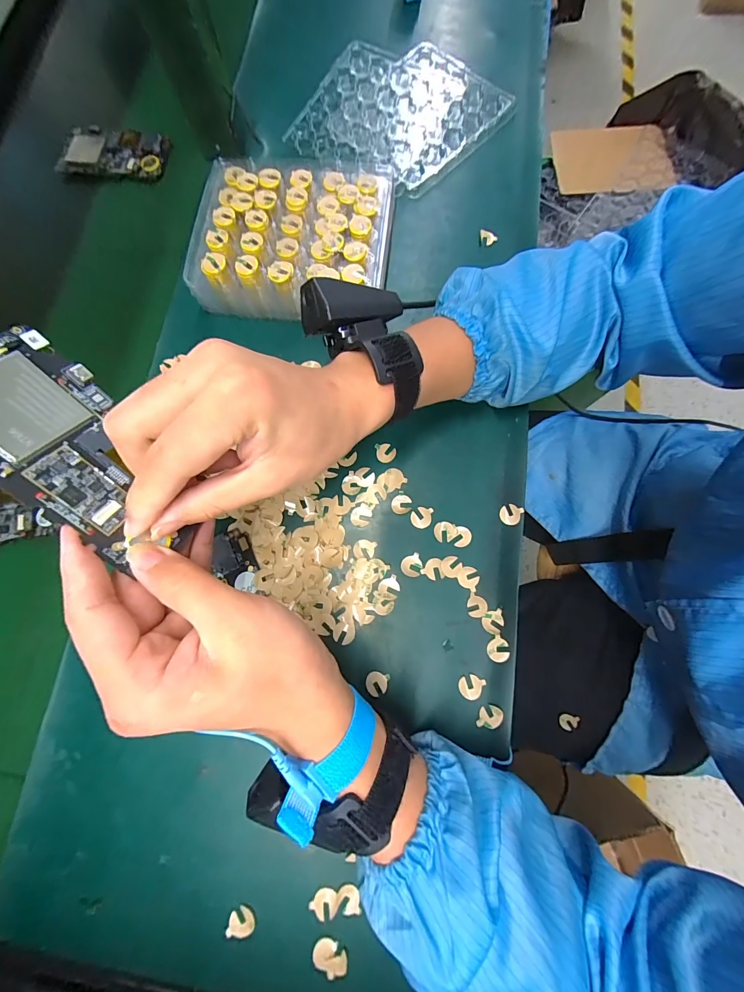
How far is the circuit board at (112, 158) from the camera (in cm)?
41.8
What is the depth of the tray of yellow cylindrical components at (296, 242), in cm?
34.6
